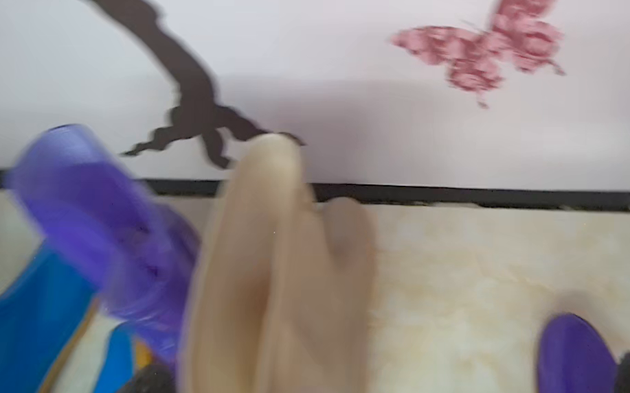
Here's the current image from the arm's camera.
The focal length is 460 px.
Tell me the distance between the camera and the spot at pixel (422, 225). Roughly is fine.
23 in

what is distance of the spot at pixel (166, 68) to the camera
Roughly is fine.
21 in

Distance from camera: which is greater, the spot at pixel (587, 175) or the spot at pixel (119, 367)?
the spot at pixel (587, 175)

